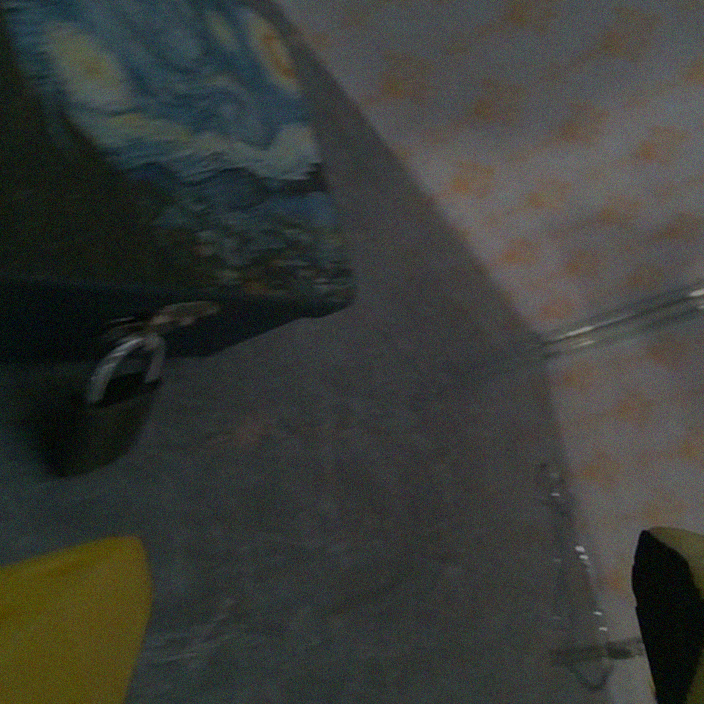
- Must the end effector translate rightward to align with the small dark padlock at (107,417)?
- No.
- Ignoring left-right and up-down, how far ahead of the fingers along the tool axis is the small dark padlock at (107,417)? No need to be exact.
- 8 centimetres.
